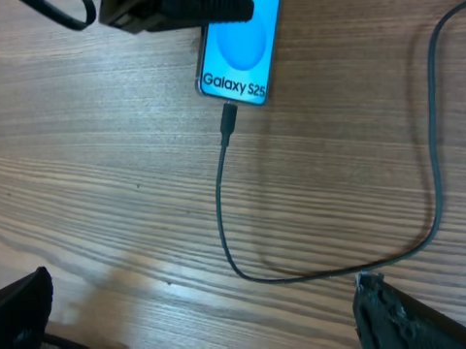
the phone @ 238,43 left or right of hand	right
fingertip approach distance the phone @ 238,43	20.9 cm
